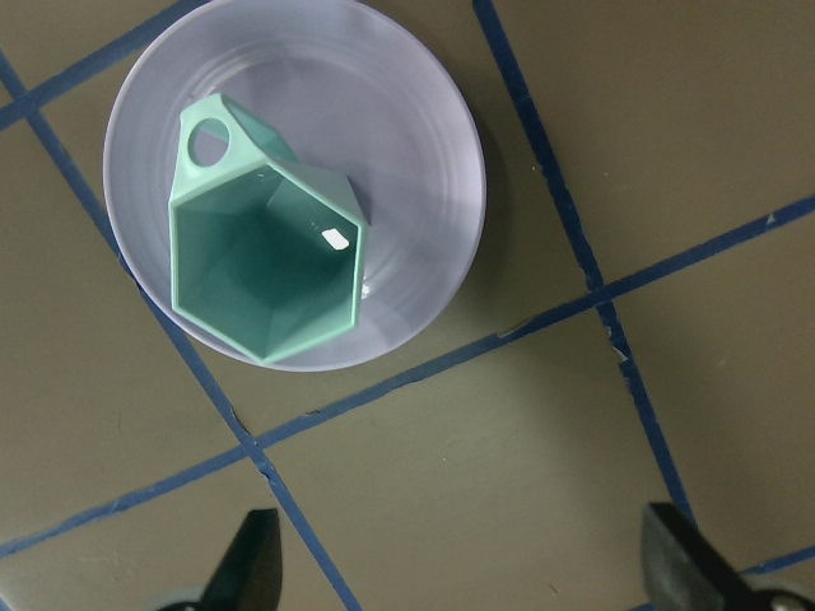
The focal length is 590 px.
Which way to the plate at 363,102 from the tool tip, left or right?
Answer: Left, no doubt.
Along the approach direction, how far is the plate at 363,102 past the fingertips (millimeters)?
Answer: 173mm more.
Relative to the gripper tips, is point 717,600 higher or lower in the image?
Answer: In the image, point 717,600 appears lower than the gripper tips.
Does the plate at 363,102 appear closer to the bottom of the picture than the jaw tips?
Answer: No.
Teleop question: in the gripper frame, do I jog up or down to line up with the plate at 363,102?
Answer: It's up.
